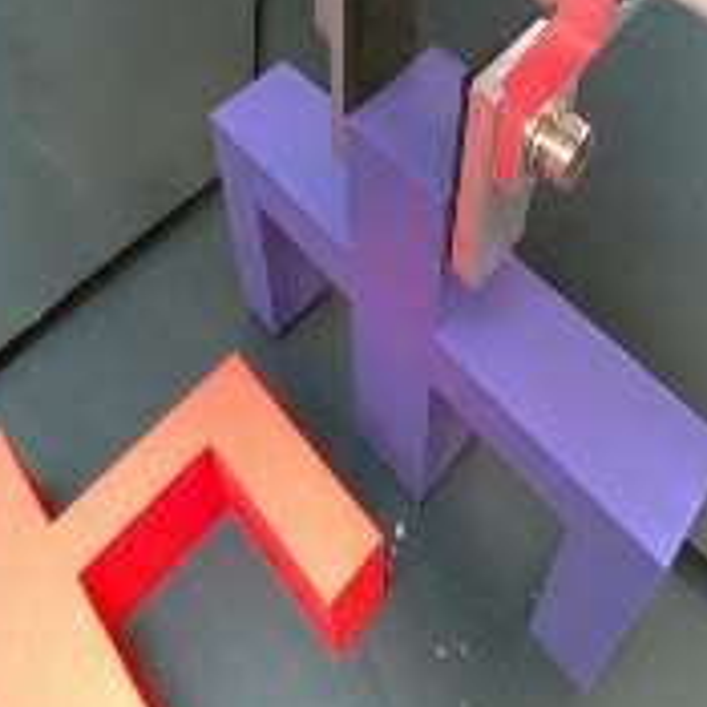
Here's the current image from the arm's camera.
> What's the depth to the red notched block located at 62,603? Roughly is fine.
It's roughly 17 centimetres from the lens.
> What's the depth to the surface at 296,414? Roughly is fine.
It's roughly 23 centimetres from the lens.
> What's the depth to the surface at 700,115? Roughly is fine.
It's roughly 19 centimetres from the lens.
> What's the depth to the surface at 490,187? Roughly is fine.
It's roughly 12 centimetres from the lens.
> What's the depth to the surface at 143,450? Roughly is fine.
It's roughly 19 centimetres from the lens.
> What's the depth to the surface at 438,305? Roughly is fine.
It's roughly 15 centimetres from the lens.
